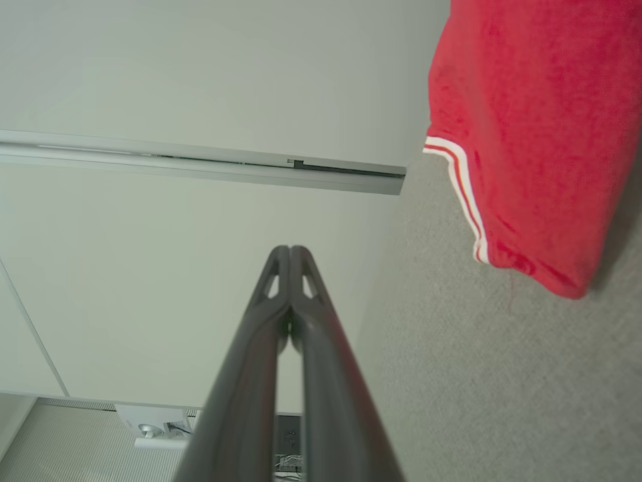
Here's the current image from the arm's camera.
**Question:** Tell me if the spot at (217, 119) is farther away than the spot at (37, 385).
**Answer:** No

**Question:** What's the camera depth reading for the spot at (95, 128)? A rough figure will do.
**Answer:** 64 cm

**Question:** What depth does the camera see the spot at (178, 303) at? A rough figure will do.
**Answer:** 93 cm

**Question:** Judging by depth only, is the spot at (400, 88) nearer to the viewer than the spot at (499, 32)?
**Answer:** No

**Question:** What is the true 3D distance from the spot at (37, 385) to the spot at (178, 303)? A rough figure will do.
**Answer:** 79 cm

**Question:** how far is the spot at (499, 32) from the spot at (400, 88) in real life
A rough figure will do.
**Answer:** 54 cm

**Question:** How far is the spot at (607, 350) from me, looking through this camera? A rough figure will do.
**Answer:** 15 cm

